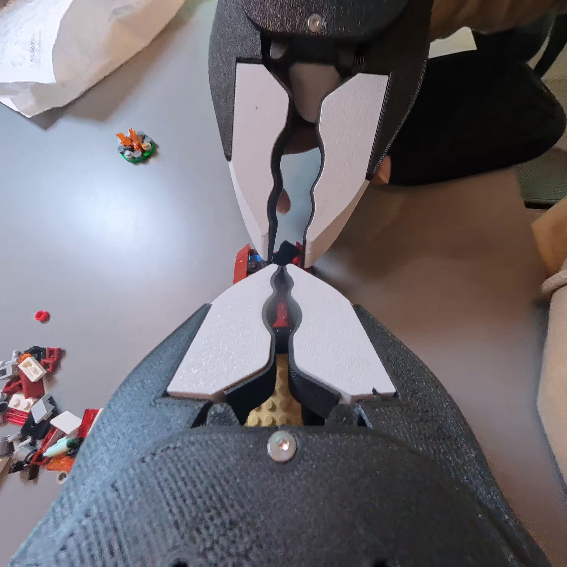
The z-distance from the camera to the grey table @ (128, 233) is 20.3 cm.
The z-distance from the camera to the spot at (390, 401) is 6.3 cm.
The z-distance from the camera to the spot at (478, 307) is 17.2 cm.
